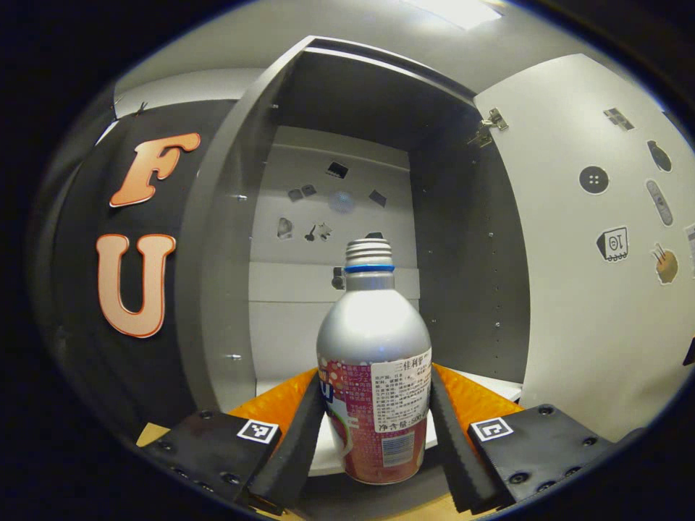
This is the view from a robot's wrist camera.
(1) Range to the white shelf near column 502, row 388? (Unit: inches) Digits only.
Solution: 9.4
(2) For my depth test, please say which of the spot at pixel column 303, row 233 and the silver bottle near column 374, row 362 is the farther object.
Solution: spot at pixel column 303, row 233
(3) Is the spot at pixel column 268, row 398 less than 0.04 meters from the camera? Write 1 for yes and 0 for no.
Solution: 0
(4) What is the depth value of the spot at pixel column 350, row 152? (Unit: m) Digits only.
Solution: 0.520
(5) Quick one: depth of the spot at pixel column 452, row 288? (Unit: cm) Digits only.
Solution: 40.4
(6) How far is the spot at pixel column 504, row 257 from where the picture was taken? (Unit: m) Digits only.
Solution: 0.294
